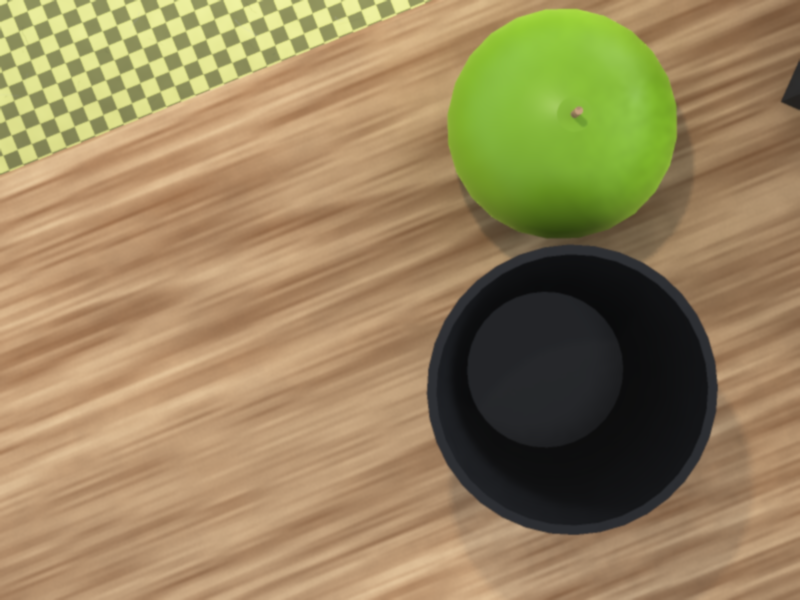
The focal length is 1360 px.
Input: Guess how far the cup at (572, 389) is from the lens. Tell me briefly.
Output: Maybe 496 mm.
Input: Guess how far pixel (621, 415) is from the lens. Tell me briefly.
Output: Maybe 485 mm.
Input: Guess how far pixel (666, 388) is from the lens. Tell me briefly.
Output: Maybe 452 mm.
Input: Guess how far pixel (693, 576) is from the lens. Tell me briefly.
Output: Maybe 502 mm.
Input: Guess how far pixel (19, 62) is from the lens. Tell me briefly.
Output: Maybe 1160 mm.
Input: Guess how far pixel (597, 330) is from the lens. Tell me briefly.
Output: Maybe 495 mm.
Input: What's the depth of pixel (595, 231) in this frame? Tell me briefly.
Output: 456 mm.
